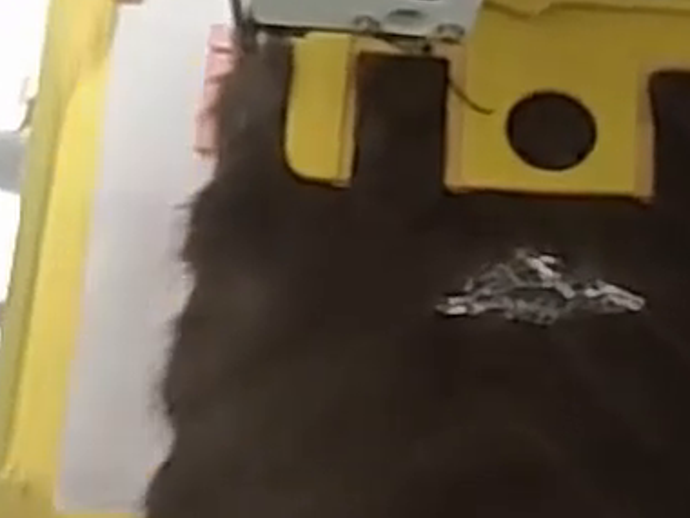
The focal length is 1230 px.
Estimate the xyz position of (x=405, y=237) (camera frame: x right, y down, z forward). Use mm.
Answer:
(21, -7, 427)

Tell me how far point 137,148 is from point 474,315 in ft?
0.438

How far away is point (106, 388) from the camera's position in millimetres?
422

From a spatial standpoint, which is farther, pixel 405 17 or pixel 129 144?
pixel 129 144

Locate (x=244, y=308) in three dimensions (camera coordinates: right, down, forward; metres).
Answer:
(-0.032, 0.017, 0.416)

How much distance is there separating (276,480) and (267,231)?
0.284 ft

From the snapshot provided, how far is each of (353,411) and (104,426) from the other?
0.273 feet

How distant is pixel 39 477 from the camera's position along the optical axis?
1.368ft

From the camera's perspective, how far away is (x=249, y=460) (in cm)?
39.5

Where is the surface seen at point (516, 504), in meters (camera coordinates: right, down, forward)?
(0.054, 0.078, 0.382)

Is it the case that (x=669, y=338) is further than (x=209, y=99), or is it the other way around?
(x=209, y=99)

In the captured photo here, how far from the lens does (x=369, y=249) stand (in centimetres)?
42.5

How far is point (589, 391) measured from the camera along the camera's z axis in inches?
15.54

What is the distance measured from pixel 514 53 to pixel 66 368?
18.9 centimetres

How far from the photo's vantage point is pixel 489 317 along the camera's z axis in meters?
0.412

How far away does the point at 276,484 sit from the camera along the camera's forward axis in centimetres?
39.0

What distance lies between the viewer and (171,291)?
0.426 metres

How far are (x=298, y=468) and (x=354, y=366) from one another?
0.125ft

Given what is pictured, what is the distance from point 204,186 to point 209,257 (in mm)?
27

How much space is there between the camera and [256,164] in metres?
0.436

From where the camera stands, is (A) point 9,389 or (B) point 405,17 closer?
(B) point 405,17
